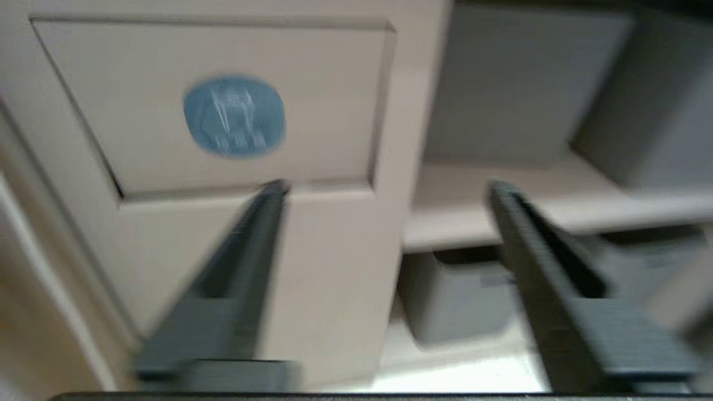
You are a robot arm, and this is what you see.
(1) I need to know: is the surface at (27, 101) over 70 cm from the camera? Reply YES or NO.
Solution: NO.
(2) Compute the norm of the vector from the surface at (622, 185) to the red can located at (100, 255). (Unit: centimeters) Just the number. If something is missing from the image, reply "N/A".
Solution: N/A
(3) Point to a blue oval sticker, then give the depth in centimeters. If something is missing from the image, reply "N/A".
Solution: (234, 113), 37.6 cm
